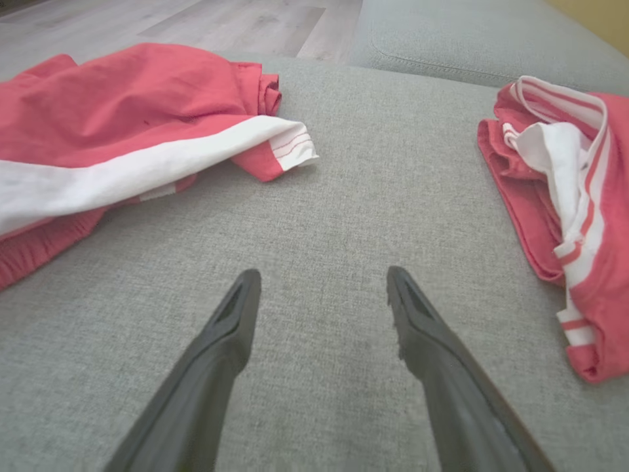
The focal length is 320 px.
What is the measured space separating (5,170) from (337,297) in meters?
0.148

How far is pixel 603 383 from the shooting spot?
122 mm

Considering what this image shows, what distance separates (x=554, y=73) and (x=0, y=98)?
0.651m

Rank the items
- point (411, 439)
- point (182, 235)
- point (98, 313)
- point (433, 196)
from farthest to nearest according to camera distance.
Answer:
point (433, 196) > point (182, 235) > point (98, 313) > point (411, 439)

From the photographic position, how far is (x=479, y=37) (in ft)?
1.718

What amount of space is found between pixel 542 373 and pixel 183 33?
1824mm

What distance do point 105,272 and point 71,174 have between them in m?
0.047

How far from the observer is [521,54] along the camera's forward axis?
505 mm

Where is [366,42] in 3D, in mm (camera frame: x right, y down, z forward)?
(91, -339, 567)

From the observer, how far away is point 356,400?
11.8 cm

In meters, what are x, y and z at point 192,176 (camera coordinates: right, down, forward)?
(-0.068, -0.034, 0.183)

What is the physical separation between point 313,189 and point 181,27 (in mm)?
1791

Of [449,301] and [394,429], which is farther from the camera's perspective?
[449,301]

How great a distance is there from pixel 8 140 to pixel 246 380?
0.466 ft

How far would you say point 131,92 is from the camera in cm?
17.7

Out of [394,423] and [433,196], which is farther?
[433,196]

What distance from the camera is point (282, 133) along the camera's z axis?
19.5 centimetres

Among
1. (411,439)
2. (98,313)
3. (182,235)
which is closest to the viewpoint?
(411,439)

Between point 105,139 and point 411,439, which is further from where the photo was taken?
point 105,139

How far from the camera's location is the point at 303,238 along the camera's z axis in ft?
0.540

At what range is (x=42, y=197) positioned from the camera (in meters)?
0.133

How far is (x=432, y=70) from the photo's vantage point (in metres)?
0.496

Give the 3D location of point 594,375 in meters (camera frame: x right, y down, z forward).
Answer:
(0.113, 0.056, 0.119)
